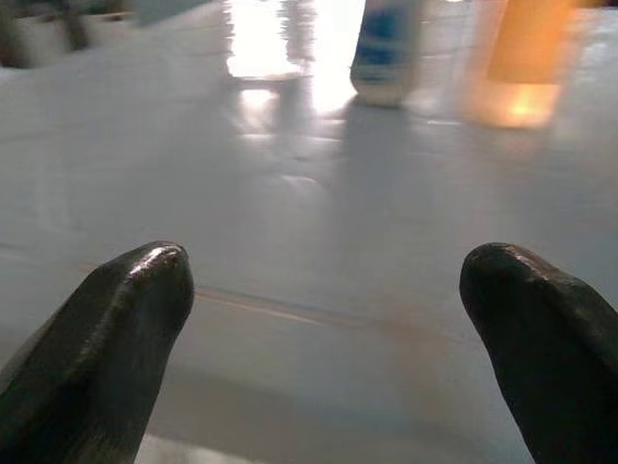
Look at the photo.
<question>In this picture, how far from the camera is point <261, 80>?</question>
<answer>Around 0.352 meters.</answer>
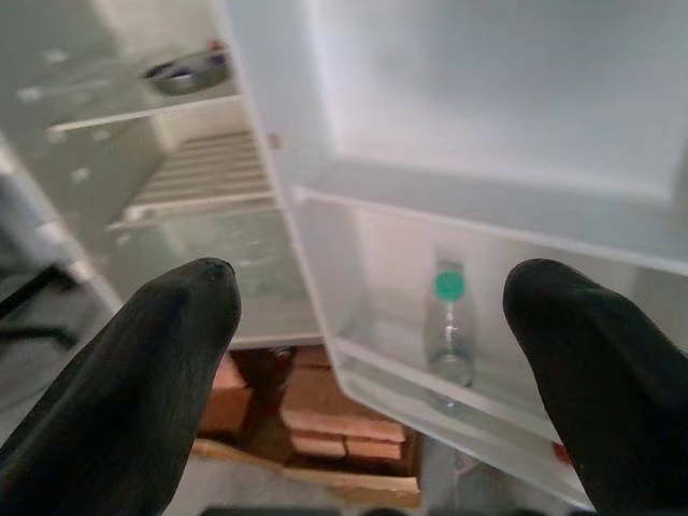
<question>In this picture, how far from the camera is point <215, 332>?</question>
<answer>Around 0.090 meters.</answer>
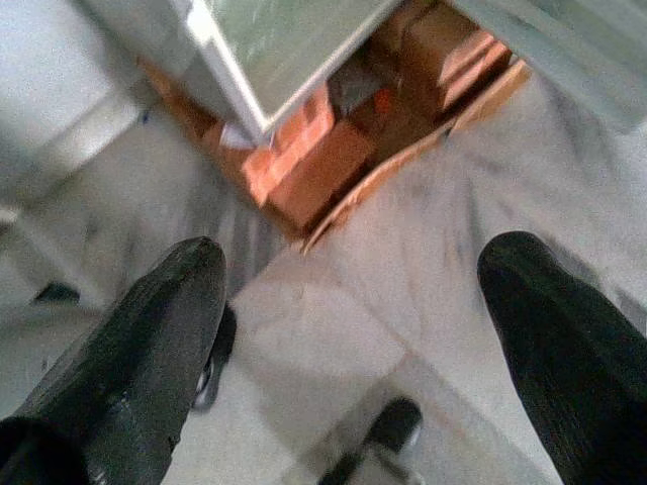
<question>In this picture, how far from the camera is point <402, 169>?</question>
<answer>Around 0.773 meters.</answer>
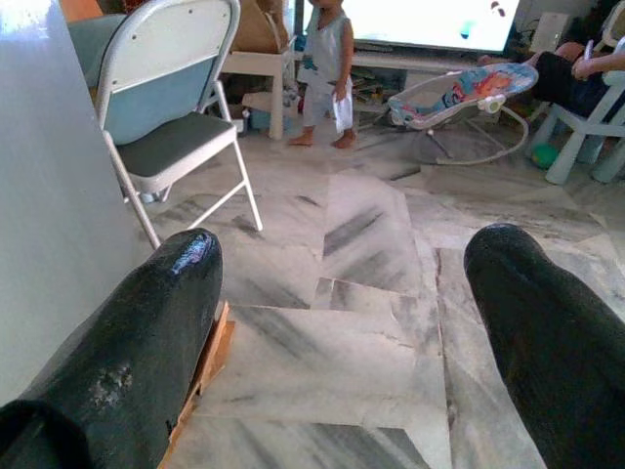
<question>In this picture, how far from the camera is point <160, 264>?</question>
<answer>Around 0.076 meters.</answer>
